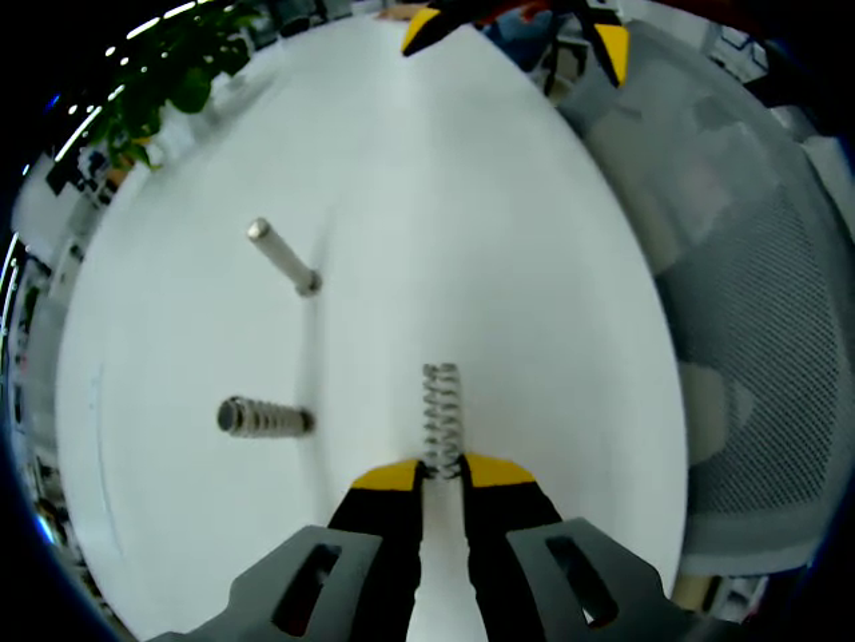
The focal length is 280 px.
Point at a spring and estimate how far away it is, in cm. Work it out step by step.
Location: (444, 413)
Edge pixels: (426, 421), (461, 421)
Apparent size = 461 - 426 = 35 px
Actual size ≈ 1.6 cm
Distance from the camera = focal length · actual size / apparent size = 280 · 1.6 / 35 = 12.8 cm
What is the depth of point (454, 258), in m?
0.154
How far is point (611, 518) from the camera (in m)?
0.101
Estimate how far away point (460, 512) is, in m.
0.111
